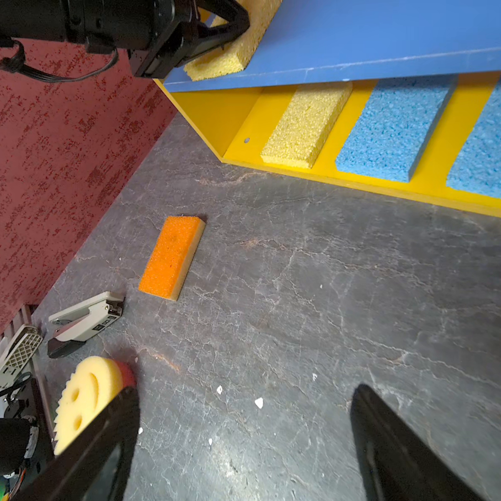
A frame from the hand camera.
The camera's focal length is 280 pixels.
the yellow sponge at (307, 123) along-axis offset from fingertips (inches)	13
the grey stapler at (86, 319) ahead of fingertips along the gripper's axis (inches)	11
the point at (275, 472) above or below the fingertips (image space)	below
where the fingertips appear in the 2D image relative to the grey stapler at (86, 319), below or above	below
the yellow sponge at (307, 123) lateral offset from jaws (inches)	3 to the right
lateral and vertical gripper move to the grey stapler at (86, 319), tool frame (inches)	9 to the left, 8 down
